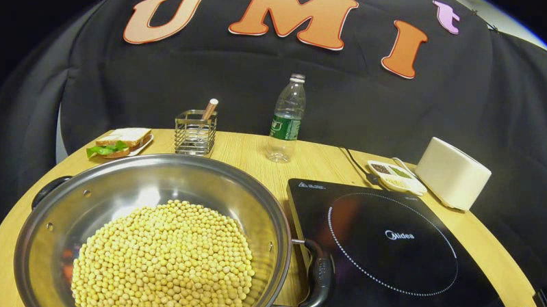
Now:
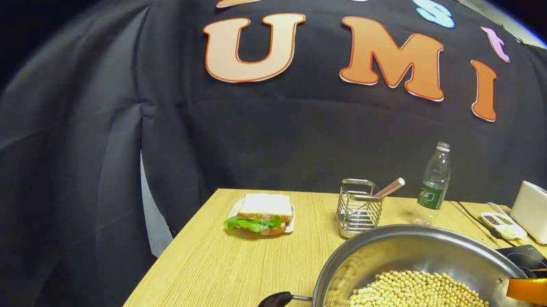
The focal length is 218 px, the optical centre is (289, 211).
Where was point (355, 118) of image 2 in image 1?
[236, 64]
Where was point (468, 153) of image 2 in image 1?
[372, 105]
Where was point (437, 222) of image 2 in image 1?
[297, 157]
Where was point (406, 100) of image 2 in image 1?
[296, 48]
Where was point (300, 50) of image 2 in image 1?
[200, 12]
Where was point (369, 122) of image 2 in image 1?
[250, 68]
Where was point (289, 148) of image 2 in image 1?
[173, 94]
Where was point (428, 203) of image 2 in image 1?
[277, 133]
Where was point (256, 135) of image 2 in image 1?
[148, 84]
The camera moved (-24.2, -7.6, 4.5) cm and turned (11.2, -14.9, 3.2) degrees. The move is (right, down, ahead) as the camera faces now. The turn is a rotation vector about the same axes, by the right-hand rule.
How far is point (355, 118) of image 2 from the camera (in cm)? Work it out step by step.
Same point in image 1: (236, 64)
Lens distortion: too large to triangulate
Depth ≈ 59.4 cm
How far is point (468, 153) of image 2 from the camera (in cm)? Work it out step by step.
Same point in image 1: (372, 105)
Lens distortion: too large to triangulate
Depth ≈ 60.0 cm
